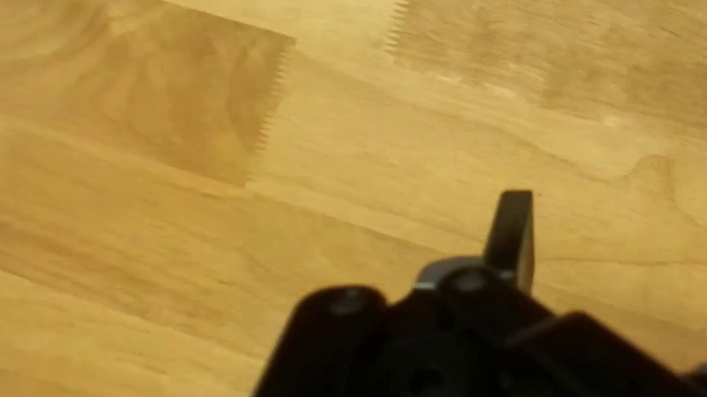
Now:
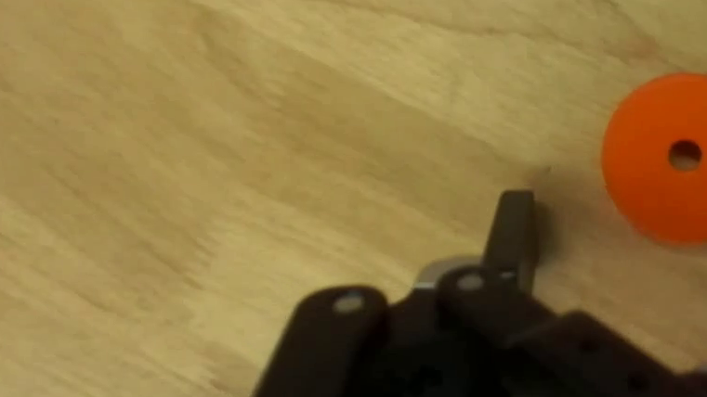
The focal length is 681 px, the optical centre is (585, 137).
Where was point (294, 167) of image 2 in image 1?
hidden
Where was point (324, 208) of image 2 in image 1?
hidden
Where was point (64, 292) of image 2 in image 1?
out of view
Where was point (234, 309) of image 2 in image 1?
out of view
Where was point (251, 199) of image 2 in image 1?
hidden
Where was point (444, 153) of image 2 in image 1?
[646, 330]
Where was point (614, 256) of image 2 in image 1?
out of view
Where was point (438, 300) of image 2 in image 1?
on the gripper
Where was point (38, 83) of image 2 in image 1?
hidden
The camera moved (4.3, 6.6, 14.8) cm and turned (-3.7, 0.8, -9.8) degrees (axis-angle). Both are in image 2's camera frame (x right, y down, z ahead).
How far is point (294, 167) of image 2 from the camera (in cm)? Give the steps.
Match in image 1: hidden, so can't triangulate
Depth ≈ 16.6 cm
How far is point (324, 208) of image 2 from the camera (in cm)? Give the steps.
Match in image 1: hidden, so can't triangulate
Depth ≈ 16.6 cm
